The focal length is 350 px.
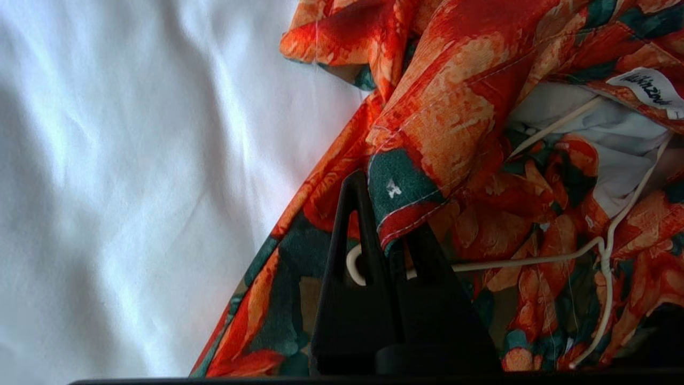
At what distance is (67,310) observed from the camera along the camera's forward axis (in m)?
0.13

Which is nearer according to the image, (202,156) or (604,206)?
(202,156)

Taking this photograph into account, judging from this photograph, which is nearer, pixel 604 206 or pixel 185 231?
pixel 185 231

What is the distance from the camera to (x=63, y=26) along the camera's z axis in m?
0.12

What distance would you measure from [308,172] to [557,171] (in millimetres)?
148

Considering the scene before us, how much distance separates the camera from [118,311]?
136 mm

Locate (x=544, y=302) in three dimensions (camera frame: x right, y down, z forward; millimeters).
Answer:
(144, 74, 242)

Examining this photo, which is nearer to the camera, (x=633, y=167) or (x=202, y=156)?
(x=202, y=156)

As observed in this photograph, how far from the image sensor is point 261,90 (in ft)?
0.50

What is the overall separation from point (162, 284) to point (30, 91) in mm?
84

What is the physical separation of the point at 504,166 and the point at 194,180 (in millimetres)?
153

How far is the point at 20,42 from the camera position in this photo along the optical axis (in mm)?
115

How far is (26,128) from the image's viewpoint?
0.387 feet

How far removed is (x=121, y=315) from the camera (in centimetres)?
13.7

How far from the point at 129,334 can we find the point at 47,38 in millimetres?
114

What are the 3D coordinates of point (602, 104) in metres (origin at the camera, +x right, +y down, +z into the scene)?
(0.153, -0.056, 0.200)

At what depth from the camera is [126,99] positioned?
0.13 m

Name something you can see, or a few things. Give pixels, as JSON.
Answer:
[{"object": "hanger", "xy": [535, 261]}]
